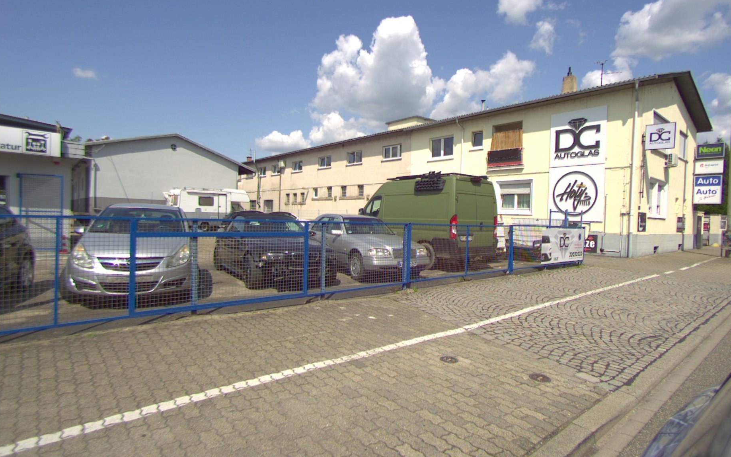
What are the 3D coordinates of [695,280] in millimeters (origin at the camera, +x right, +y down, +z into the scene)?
(8698, 1314, 10434)

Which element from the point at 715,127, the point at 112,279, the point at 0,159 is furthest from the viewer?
the point at 715,127

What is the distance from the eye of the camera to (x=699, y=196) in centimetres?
2329

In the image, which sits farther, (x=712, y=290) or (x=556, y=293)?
(x=712, y=290)

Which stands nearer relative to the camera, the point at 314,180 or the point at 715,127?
the point at 715,127

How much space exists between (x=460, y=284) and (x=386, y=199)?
14.2 feet

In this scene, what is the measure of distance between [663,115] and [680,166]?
379cm

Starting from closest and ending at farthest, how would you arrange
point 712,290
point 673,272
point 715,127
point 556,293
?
point 556,293, point 712,290, point 673,272, point 715,127

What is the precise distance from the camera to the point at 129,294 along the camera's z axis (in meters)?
5.36

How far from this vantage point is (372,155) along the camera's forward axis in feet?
97.3

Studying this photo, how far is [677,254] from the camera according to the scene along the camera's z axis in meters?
17.8

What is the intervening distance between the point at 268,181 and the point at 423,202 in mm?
34060

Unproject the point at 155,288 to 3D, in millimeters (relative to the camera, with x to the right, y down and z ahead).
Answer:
(-2905, 789, 5478)

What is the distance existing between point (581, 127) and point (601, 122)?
81 centimetres

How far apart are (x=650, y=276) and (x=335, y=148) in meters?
25.9

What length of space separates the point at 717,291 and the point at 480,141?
49.7ft

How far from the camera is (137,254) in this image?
15.3 feet

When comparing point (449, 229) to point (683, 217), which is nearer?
point (449, 229)

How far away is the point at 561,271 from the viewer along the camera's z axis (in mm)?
11192

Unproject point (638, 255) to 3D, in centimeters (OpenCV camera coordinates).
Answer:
(1149, 108, 1666)

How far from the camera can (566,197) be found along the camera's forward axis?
18877 millimetres

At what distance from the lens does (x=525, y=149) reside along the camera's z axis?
67.0ft

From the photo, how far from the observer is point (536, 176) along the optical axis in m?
20.1
